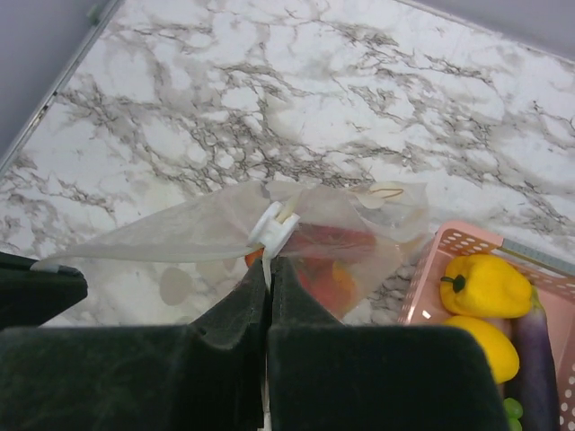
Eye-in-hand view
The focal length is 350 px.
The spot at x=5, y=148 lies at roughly 21.7 in from the camera.
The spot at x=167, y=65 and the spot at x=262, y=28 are 6.2 in apart.
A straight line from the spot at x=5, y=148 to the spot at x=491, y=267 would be 28.0 in long.
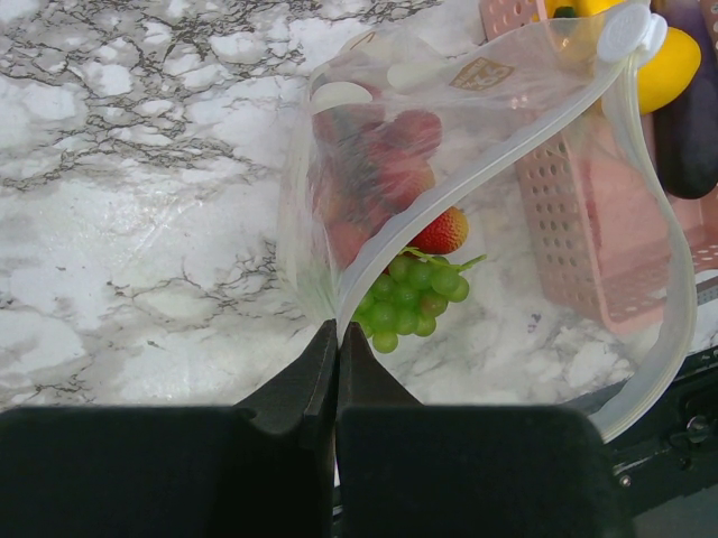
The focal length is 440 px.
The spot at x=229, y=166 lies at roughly 13.1 in from the camera.
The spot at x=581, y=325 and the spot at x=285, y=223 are 11.7 in apart.
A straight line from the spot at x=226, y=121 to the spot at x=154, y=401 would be 8.8 in long.
